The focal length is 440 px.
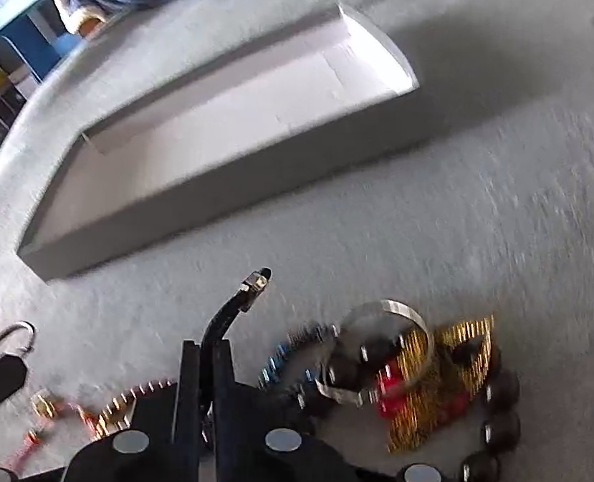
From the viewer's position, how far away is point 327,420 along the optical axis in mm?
163

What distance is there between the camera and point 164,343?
0.724 feet

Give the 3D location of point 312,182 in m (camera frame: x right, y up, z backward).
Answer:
(0.009, 0.034, -0.264)

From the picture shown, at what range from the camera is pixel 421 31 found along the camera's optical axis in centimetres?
35.9

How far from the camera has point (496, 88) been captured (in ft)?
0.866

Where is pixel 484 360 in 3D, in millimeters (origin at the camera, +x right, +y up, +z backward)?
(70, -42, -147)

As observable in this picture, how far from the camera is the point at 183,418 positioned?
8.4cm

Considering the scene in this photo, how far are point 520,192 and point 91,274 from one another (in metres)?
0.278

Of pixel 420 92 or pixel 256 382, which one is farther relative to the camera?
pixel 420 92

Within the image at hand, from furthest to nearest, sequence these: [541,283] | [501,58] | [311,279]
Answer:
1. [501,58]
2. [311,279]
3. [541,283]

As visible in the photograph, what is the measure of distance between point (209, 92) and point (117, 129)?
0.345ft

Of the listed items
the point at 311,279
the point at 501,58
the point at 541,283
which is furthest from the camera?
the point at 501,58

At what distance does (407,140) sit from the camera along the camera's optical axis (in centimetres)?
24.7

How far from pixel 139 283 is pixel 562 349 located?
0.771 ft

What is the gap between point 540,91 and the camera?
9.67 inches

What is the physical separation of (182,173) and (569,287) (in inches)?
10.97

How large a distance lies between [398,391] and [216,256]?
142mm

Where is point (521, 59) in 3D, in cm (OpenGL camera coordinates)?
(17.2, 13.0, -27.6)

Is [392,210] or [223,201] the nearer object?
[392,210]

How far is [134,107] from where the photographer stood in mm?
406

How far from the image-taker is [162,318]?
0.234m

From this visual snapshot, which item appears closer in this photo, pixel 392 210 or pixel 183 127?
pixel 392 210

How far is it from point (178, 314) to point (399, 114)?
164 mm
